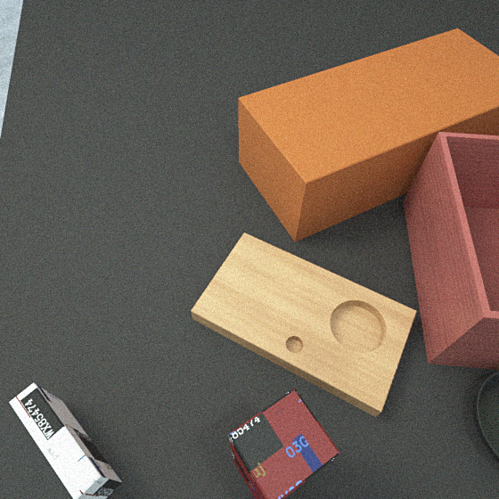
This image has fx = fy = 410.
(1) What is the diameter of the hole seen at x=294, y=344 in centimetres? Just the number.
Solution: 1.1
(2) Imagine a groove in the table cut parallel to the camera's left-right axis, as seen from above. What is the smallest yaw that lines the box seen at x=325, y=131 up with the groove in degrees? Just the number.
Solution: 28
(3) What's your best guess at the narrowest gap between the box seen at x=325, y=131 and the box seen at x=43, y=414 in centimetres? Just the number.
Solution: 19.3
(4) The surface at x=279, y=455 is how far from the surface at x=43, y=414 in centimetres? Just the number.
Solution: 13.0
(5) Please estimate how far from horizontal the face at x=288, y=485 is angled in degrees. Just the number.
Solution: 1
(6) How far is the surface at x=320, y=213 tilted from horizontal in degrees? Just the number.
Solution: 90
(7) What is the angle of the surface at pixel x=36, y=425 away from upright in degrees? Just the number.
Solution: 90
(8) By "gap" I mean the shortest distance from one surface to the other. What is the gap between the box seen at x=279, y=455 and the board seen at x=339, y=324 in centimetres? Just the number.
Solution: 3.5
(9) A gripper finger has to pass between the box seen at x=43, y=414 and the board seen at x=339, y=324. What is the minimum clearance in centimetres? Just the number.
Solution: 9.3
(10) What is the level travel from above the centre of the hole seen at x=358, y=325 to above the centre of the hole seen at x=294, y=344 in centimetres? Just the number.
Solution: 4.5
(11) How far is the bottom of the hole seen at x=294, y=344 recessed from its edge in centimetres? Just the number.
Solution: 0.7
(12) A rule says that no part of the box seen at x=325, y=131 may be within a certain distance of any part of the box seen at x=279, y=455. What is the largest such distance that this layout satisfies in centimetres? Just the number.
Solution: 13.7
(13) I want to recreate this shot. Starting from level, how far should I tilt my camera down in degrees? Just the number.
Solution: 57
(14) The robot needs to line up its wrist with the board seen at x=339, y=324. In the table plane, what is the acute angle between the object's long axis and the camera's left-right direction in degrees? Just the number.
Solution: 29
